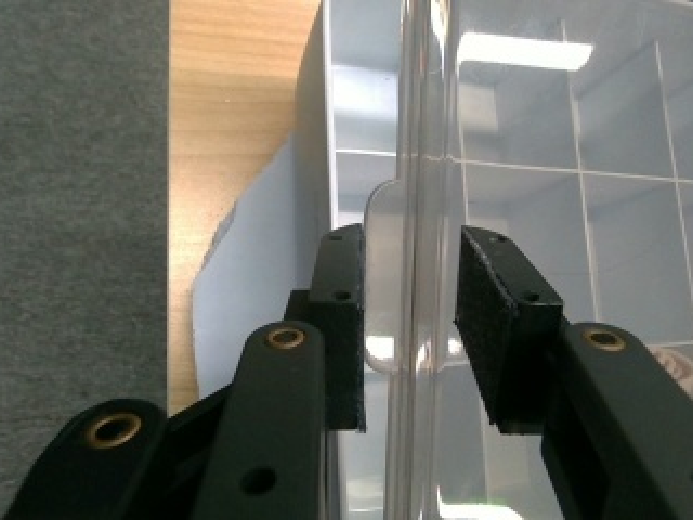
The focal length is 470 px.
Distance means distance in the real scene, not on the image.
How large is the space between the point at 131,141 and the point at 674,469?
940 mm

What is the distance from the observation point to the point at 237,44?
0.25m

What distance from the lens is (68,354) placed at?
0.78 metres

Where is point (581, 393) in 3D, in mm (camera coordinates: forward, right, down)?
(64, 33, 19)

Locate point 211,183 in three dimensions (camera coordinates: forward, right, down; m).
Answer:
(0.235, -0.067, -0.038)

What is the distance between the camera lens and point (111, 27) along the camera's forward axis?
2.875 feet

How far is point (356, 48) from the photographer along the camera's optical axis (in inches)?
9.38

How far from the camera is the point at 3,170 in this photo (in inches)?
31.16

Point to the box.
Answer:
(577, 217)

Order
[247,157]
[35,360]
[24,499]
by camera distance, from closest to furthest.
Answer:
[24,499] < [247,157] < [35,360]

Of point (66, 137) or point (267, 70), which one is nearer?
point (267, 70)

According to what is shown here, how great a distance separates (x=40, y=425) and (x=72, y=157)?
44.5 centimetres

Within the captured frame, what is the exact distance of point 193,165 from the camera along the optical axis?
0.23 metres

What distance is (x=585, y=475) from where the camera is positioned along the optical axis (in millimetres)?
65

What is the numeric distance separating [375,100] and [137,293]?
70.2cm

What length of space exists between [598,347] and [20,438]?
0.90 metres

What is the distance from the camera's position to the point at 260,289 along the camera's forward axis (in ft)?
0.71

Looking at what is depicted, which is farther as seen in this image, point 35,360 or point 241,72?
point 35,360
